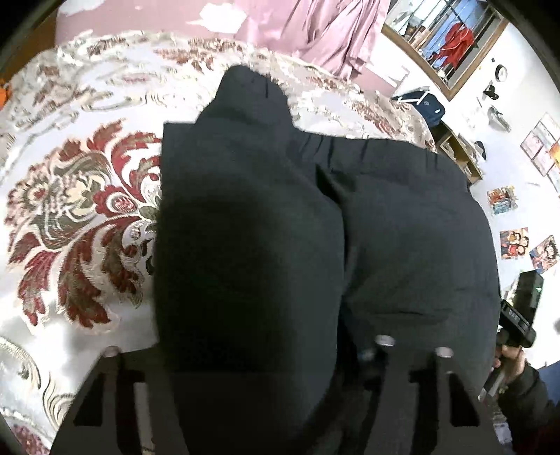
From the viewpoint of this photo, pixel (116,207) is 9.8 cm away.
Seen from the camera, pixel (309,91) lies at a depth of 41.5 cm.
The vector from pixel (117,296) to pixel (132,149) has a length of 10.2 cm.
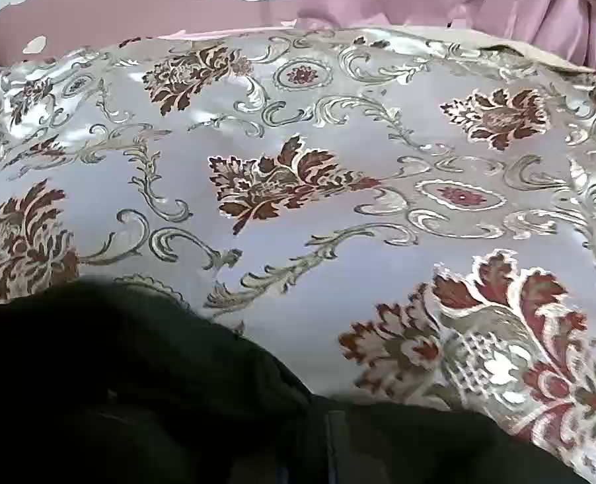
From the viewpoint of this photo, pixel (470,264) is 23.6 cm away.
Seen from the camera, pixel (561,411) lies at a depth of 16.8 cm.
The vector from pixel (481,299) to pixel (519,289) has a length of 2.7 cm.
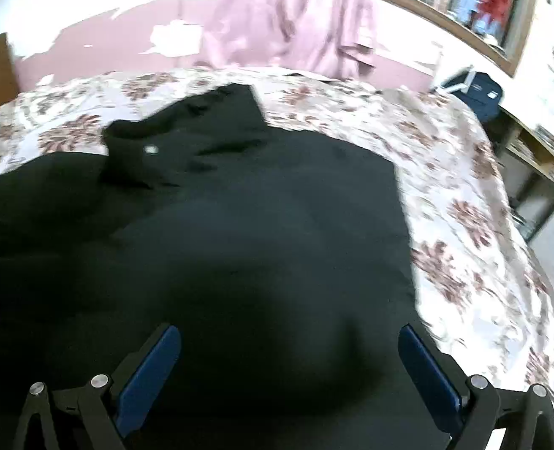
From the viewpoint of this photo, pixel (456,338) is 22.4 cm away.
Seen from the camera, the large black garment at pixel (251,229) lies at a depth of 22.3 cm.
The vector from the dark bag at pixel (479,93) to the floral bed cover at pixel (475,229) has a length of 74.0 cm.
